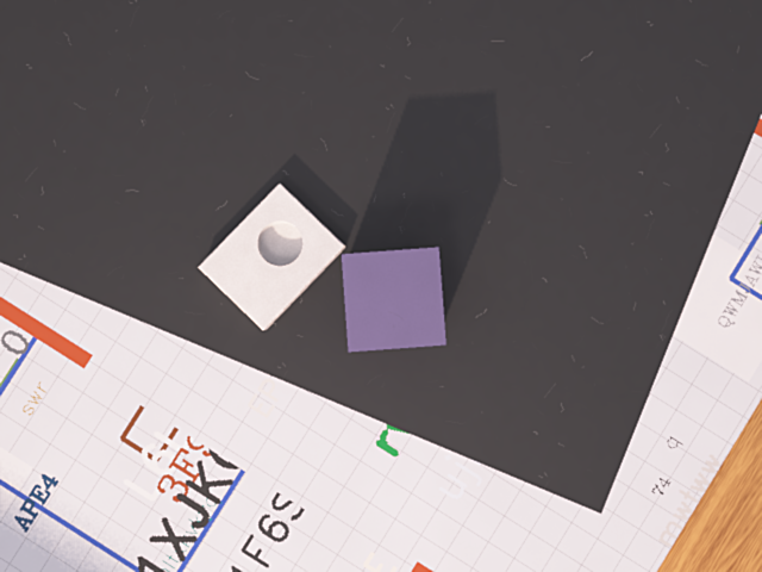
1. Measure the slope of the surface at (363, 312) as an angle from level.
0°.
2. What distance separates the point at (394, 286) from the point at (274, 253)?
8.0 cm.
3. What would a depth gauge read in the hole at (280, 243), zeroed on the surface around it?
0.8 cm.
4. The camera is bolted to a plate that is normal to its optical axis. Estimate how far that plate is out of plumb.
88°.
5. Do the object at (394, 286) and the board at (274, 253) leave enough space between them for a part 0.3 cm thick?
Yes.
